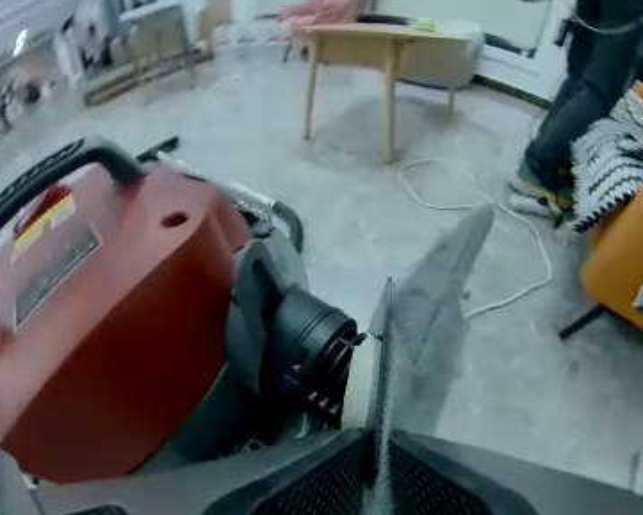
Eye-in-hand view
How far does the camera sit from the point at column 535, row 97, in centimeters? 187.1
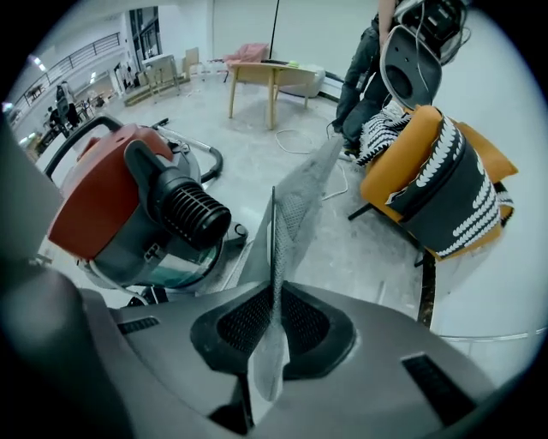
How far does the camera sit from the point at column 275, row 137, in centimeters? 83.0
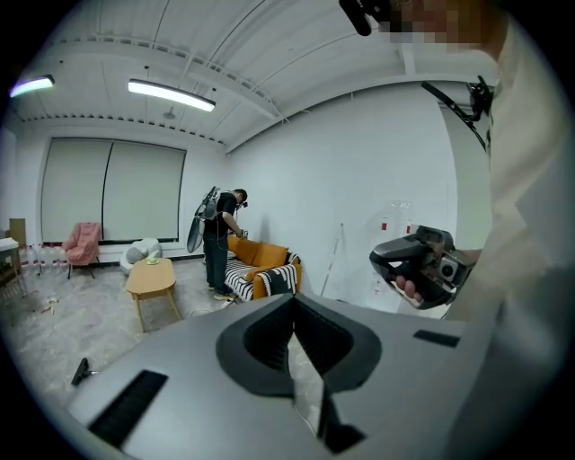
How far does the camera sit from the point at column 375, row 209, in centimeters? 119.8
